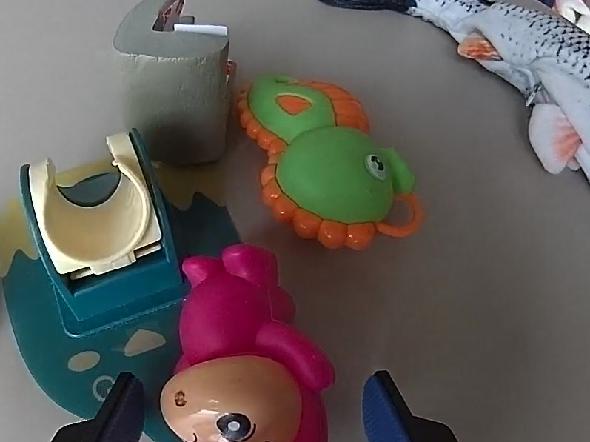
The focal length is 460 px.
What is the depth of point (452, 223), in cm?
15.9
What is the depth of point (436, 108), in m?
0.19
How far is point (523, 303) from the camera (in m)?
0.15
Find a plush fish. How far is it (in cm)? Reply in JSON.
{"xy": [580, 93], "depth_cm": 15.0}
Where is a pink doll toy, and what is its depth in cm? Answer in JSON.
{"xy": [243, 401], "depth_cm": 9.0}
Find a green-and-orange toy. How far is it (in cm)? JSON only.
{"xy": [329, 181], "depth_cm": 12.7}
